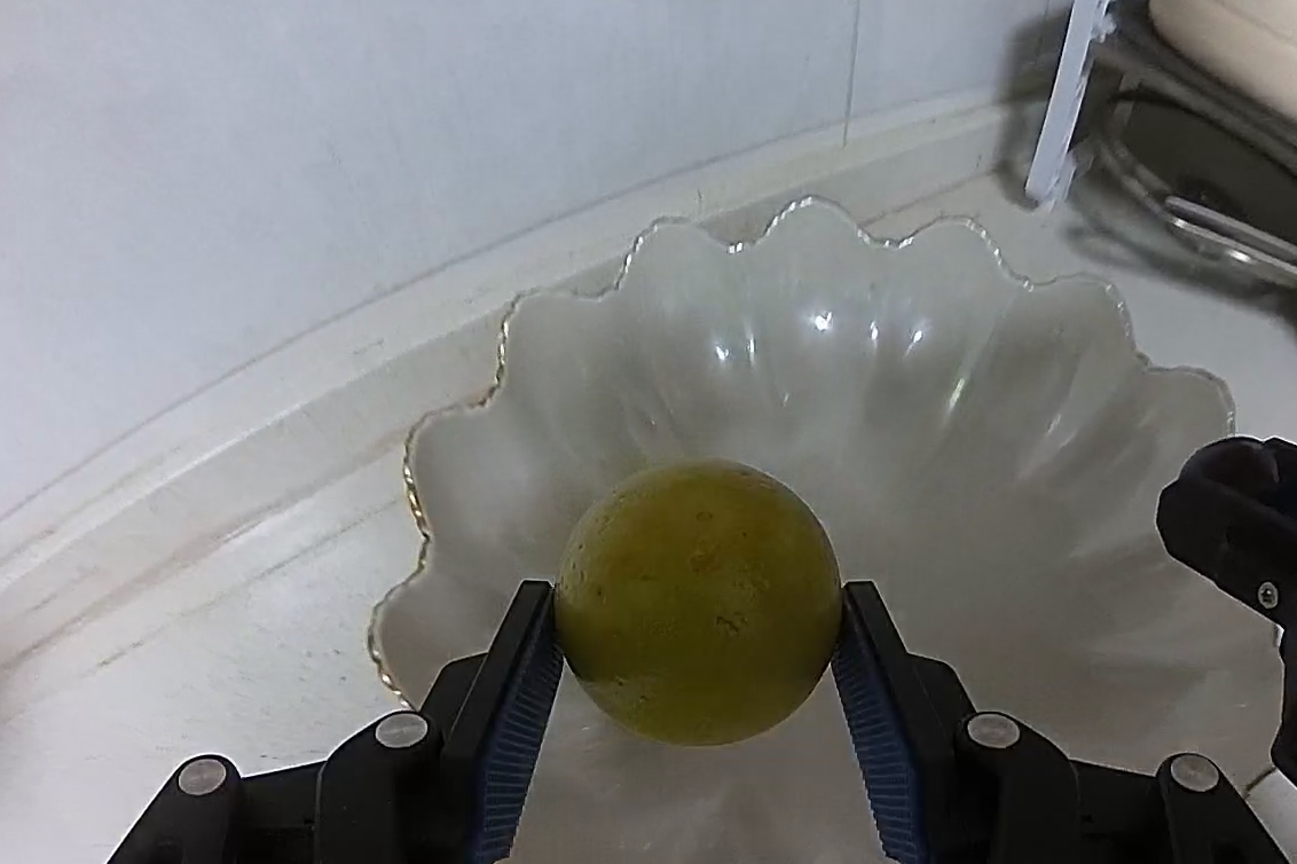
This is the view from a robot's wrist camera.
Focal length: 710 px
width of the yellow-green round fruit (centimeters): 4.5
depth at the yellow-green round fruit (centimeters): 9.7
